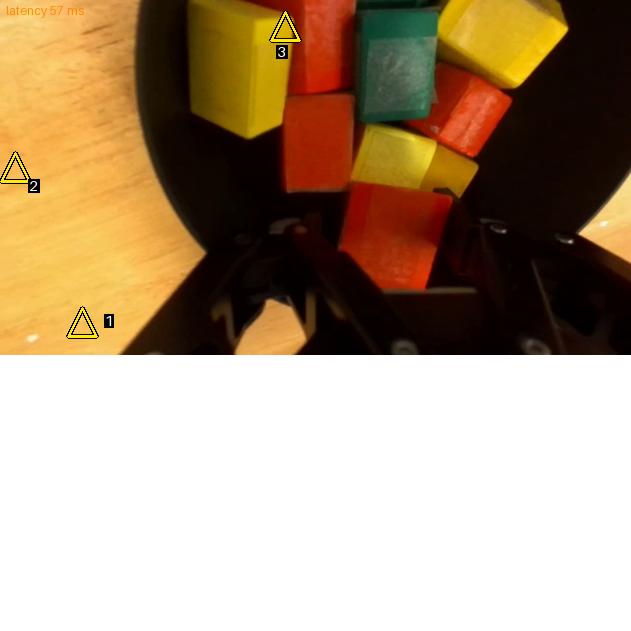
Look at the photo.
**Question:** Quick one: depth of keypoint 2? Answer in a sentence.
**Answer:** Along the camera's viewing axis, keypoint 2 is 6.1in out.

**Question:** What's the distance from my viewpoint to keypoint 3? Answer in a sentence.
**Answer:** The range from the camera to keypoint 3 is 4.5in.

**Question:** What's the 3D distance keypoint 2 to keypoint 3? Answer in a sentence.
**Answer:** distance from keypoint 2 to keypoint 3 is roughly 5.2in

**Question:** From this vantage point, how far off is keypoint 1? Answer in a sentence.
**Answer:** The depth at keypoint 1 is 7.3in.

